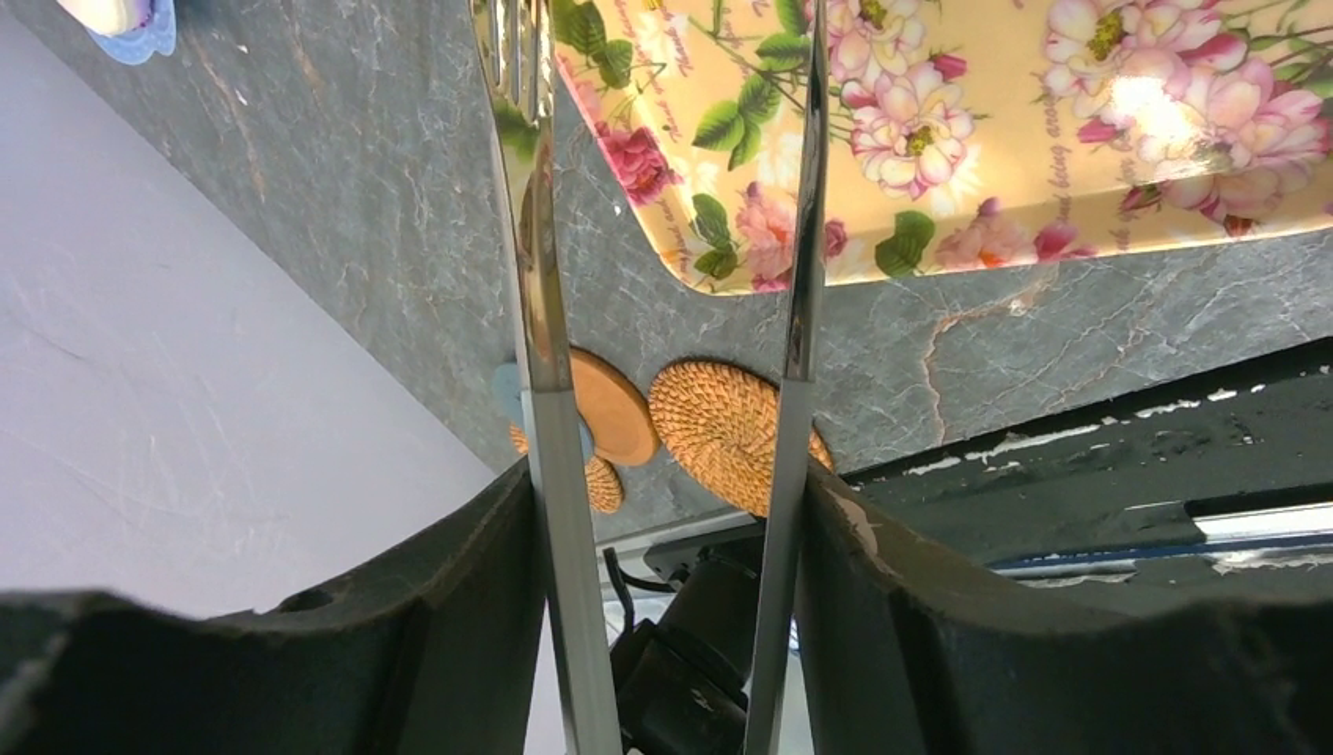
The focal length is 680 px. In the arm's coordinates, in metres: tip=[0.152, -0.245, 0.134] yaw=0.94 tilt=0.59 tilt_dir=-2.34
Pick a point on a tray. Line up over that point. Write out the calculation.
Tray: pixel (1066, 129)
Where the gripper would land: (877, 210)
Gap right in the image ≈ 0.044 m
Gap up in the image ≈ 0.040 m
Image right, in the arm's axes = (cos(yaw), sin(yaw)) = (cos(0.94), sin(0.94)) = (0.590, 0.808)
Image up, in the arm's axes = (-sin(yaw), cos(yaw)) = (-0.808, 0.590)
Move = gap right * image right + gap up * image up = 0.044 * (0.590, 0.808) + 0.040 * (-0.808, 0.590) = (-0.006, 0.059) m
New position = tip + move = (0.152, -0.245) + (-0.006, 0.059) = (0.146, -0.186) m
Length of the move = sqrt((-0.006)^2 + 0.059^2) = 0.059 m
Lined up to begin with (within 0.02 m)? 0.059 >= 0.02, so no
